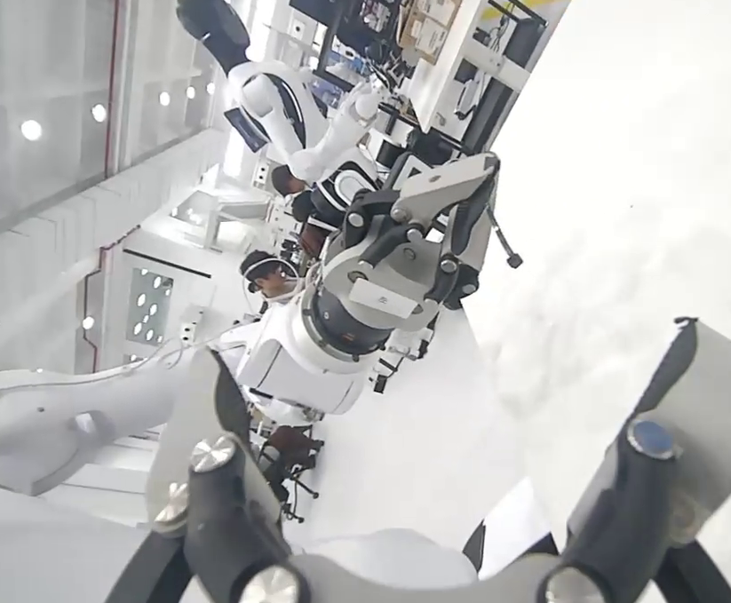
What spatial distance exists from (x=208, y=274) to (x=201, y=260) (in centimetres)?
20.7

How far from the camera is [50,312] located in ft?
17.340

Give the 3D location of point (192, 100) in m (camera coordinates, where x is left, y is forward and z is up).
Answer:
(2.409, 6.590, 2.910)

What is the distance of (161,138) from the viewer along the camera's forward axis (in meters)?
6.364

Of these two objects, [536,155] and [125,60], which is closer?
[536,155]

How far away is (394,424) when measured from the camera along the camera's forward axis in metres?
2.723

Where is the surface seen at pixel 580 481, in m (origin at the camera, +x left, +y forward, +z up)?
(-0.141, 0.232, -0.117)

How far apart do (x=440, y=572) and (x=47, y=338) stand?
20.113 feet

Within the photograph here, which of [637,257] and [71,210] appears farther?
[71,210]

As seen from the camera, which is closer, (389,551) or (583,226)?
(583,226)

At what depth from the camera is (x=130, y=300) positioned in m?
5.882

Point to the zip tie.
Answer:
(501, 238)

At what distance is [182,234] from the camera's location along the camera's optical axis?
19.931 ft

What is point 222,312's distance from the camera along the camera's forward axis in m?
5.973

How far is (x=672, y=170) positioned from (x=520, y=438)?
0.735ft

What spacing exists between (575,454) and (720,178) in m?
0.193

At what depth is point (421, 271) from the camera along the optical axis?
23.5 centimetres

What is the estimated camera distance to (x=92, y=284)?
5771 mm
